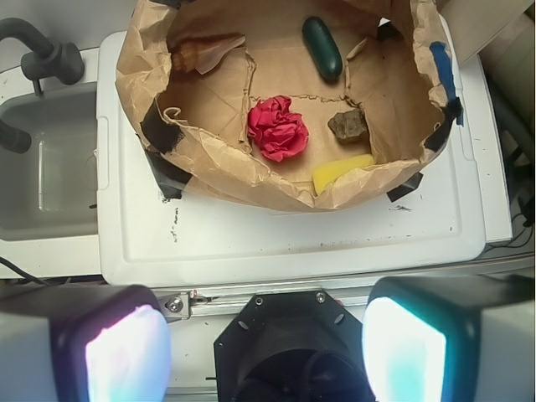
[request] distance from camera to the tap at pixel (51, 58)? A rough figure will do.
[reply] 289 millimeters
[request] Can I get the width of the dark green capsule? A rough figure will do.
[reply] 27 millimeters
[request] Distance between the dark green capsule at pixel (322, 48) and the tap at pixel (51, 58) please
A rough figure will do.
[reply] 303 millimeters
